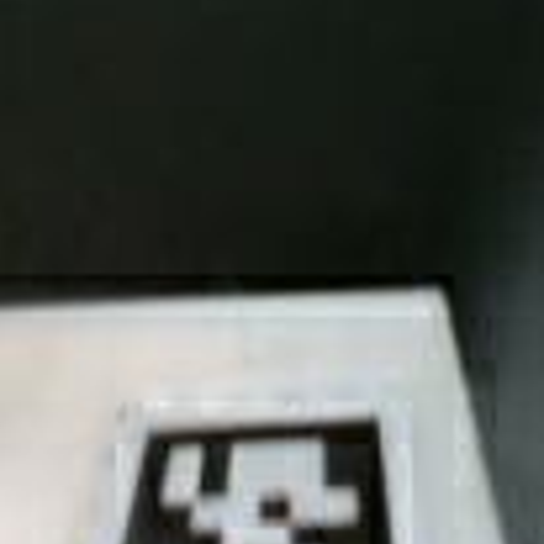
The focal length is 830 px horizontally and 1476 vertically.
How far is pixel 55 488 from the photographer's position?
71 mm

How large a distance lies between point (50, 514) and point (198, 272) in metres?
0.033

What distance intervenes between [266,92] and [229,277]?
13mm

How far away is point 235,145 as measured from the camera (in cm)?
9.6

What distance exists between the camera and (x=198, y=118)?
0.095m

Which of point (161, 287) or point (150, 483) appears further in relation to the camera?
point (161, 287)

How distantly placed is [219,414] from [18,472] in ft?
0.056

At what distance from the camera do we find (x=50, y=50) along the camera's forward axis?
95 millimetres

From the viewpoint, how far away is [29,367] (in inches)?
3.34

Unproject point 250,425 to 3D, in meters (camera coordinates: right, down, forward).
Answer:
(-0.002, 0.008, 0.075)

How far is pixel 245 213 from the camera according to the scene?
3.83 inches

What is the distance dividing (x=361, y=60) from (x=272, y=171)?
13 millimetres

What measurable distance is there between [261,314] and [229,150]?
1.3cm

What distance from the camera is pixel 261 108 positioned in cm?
9.5

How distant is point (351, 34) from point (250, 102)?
0.012m

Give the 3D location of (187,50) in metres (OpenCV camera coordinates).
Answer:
(-0.009, -0.014, 0.094)

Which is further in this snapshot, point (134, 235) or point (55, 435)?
point (134, 235)

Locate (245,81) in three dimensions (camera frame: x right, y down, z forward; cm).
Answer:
(-0.3, -1.2, 9.4)

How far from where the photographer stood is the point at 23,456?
0.075 m

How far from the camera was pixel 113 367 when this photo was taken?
8.4 cm
